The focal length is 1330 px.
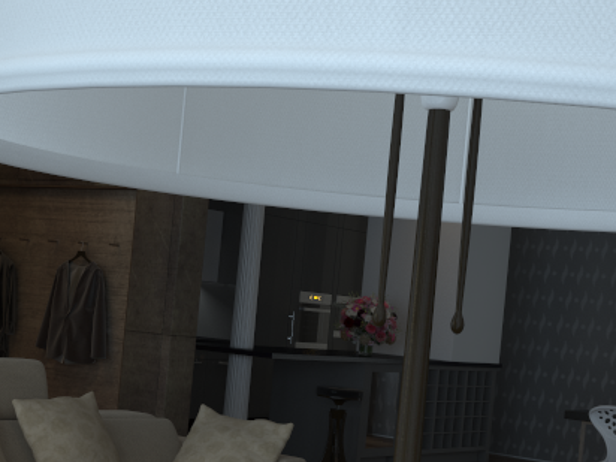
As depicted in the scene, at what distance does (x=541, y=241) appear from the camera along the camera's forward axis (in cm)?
1344

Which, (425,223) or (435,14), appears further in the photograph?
(425,223)

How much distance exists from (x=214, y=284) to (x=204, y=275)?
259 mm

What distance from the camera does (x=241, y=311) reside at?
10.0 meters

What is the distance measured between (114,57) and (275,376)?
1070cm

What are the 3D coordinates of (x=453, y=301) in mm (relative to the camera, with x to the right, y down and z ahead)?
(1278, 626, 11868)

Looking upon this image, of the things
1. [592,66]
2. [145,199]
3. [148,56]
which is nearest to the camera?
[592,66]

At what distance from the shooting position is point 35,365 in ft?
18.5

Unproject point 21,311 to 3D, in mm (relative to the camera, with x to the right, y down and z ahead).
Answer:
(-2104, 591, 9598)

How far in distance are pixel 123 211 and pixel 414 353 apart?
8.35 meters

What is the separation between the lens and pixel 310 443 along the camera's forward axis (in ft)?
35.9

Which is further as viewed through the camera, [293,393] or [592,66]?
[293,393]

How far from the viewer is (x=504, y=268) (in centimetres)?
1259

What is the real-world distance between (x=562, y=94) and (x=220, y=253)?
507 inches

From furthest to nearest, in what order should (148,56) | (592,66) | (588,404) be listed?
1. (588,404)
2. (148,56)
3. (592,66)

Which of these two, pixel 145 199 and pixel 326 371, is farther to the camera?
pixel 326 371

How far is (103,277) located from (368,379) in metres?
2.65

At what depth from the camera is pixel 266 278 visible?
525 inches

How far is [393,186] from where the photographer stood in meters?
0.87

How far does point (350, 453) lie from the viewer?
10.7m

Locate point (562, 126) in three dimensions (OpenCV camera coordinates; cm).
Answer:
(23, -9, 122)

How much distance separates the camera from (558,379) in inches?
519

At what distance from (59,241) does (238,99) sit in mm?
8417
